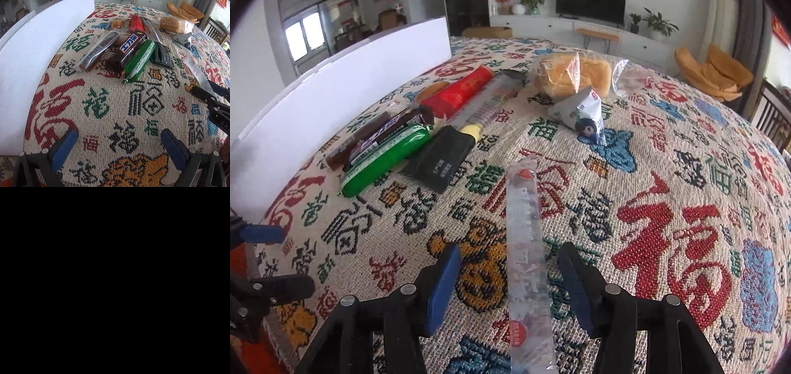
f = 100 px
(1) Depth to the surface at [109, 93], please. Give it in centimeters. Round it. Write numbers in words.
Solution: Thirteen centimetres.
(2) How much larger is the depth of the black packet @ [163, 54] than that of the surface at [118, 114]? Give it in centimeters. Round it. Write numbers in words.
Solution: Four centimetres.
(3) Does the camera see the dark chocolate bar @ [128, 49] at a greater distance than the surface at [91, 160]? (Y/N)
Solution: Y.
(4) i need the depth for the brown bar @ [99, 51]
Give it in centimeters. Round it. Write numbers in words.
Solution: Fifteen centimetres.
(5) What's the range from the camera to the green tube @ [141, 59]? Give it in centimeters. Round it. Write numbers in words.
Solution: Fourteen centimetres.
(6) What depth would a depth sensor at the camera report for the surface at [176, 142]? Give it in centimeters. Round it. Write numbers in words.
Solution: Seven centimetres.
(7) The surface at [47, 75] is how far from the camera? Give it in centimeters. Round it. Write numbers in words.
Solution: Fifteen centimetres.
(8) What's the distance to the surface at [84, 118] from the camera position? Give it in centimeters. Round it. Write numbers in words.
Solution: Twelve centimetres.
